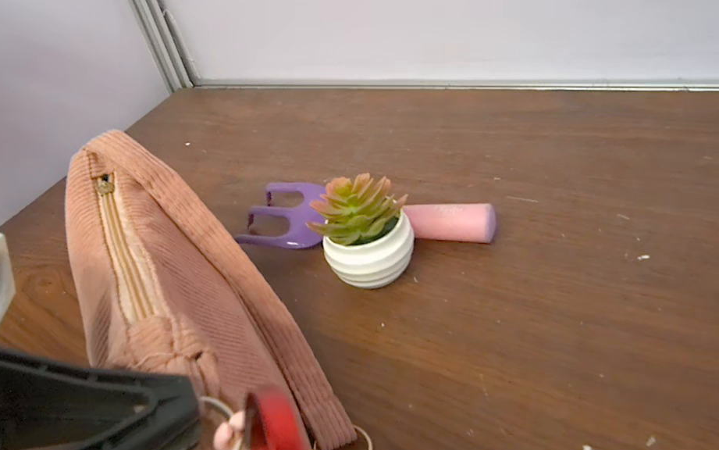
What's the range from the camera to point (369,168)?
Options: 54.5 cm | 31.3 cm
54.5 cm
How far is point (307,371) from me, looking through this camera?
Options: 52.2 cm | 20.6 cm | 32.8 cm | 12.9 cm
32.8 cm
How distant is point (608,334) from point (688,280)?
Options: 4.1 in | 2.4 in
2.4 in
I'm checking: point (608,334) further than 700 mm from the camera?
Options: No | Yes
No
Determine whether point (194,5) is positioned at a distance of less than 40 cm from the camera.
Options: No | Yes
No
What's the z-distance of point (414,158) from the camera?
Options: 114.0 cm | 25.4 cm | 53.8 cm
53.8 cm
